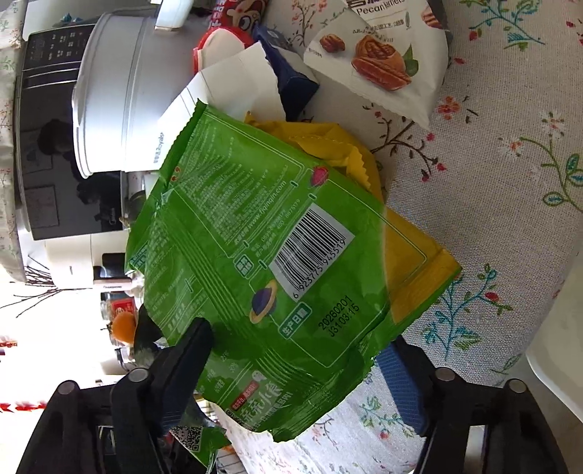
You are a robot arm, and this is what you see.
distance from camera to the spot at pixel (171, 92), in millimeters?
223

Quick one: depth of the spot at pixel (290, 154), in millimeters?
88

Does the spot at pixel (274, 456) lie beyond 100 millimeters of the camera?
yep

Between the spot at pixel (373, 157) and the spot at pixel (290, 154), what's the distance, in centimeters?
4.6

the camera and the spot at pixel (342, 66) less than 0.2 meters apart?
yep

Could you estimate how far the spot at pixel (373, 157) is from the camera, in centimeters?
11.4

